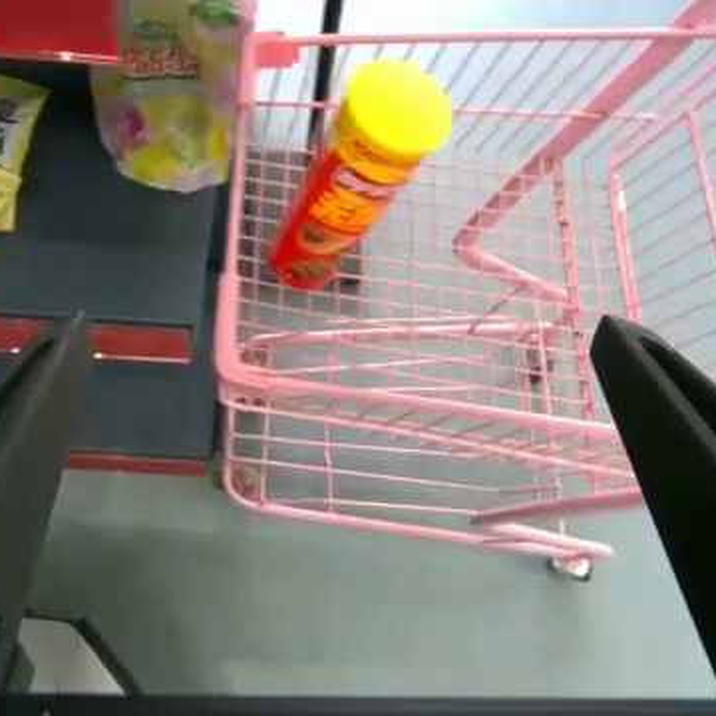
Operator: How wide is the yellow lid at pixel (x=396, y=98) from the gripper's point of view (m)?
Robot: 0.069 metres.
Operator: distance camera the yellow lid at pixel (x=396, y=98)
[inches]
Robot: 15.9 inches.
